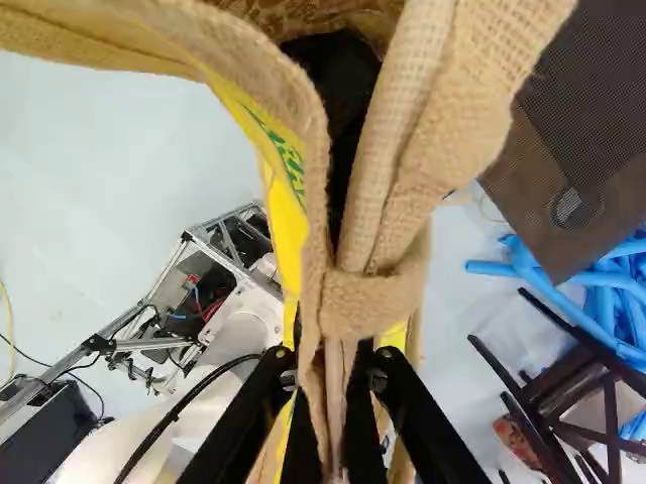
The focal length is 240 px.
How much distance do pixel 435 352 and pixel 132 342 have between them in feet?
4.58

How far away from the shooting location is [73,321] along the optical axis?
136.9 centimetres

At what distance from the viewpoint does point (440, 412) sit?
0.10 meters

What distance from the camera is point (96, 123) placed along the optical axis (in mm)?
1008

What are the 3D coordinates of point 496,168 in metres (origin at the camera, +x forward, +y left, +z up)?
(0.437, -0.296, 0.149)

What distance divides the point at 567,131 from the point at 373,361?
1.796ft

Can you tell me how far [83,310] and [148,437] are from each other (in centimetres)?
155.6

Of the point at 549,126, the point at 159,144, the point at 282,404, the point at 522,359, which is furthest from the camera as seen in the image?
the point at 522,359

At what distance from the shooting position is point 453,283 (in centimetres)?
123.1

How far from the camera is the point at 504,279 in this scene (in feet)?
3.99

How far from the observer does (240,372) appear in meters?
0.48

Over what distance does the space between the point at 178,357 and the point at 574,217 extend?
104.9 cm

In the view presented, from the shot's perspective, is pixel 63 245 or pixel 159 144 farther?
pixel 63 245

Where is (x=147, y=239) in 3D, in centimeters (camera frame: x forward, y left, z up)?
(119.1, 92.1, 5.6)

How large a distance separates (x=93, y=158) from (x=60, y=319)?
102.1 cm

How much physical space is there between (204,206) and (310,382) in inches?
47.60

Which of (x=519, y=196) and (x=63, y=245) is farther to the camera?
(x=63, y=245)

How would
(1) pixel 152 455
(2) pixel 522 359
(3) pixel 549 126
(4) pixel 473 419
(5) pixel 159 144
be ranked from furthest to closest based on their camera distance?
(4) pixel 473 419 > (2) pixel 522 359 > (5) pixel 159 144 > (3) pixel 549 126 > (1) pixel 152 455

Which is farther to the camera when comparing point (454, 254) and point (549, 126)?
point (454, 254)

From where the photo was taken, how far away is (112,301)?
1315 mm

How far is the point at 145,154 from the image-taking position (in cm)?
105.2

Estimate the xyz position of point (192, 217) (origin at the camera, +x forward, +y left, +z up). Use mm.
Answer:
(1150, 673, 160)

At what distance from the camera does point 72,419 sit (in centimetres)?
151.3
